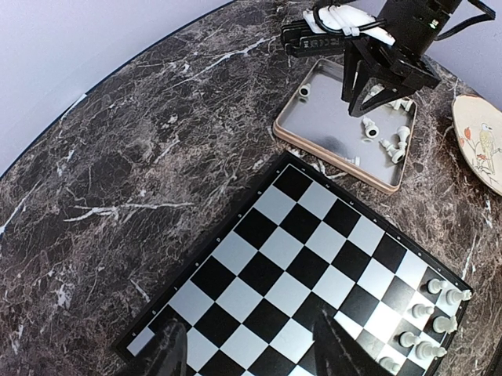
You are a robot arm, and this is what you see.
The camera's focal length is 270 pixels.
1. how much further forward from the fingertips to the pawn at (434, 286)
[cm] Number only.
9.7
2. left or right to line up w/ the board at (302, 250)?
right
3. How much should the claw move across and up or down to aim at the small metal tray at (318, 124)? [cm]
9.0 right, 2.8 up
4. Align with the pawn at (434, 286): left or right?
right
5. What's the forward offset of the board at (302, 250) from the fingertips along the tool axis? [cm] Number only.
14.1
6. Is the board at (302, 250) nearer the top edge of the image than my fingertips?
yes
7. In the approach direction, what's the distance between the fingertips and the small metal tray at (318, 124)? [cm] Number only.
27.3
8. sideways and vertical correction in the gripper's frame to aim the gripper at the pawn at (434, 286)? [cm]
19.4 right, 9.3 down
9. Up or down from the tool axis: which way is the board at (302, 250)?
down
